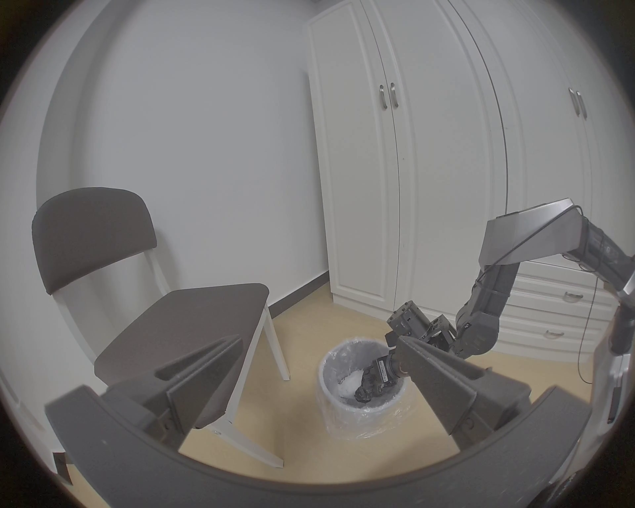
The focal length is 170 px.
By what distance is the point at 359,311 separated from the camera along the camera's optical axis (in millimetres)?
977

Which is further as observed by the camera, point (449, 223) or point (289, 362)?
point (289, 362)

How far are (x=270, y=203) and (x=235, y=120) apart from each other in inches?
18.23

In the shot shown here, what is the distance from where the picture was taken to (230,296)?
417 mm

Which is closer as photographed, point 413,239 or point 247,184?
point 413,239

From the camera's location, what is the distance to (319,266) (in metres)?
1.290

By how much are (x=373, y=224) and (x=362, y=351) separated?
51.9 centimetres

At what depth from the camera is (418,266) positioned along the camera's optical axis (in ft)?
2.171

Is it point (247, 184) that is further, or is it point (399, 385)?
point (247, 184)

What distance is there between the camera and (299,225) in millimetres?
1071

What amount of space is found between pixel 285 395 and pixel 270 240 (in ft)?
2.416

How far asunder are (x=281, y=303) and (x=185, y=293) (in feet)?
2.147

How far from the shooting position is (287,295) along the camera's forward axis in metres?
1.073

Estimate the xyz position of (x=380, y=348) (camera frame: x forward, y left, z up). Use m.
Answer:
(0.466, -0.191, -0.286)

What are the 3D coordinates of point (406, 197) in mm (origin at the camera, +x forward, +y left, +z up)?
(609, -351, 223)

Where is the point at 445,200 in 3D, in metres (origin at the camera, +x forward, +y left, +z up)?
(0.517, -0.463, 0.196)

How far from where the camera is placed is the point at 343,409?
0.310 metres

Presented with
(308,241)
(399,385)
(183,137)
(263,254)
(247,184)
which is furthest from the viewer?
(308,241)

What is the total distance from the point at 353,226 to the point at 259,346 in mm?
761

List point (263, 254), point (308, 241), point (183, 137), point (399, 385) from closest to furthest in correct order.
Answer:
point (399, 385) < point (183, 137) < point (263, 254) < point (308, 241)

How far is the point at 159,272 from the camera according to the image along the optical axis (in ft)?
1.477

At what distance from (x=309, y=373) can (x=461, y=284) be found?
2.328 ft

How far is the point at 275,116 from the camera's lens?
79.6cm
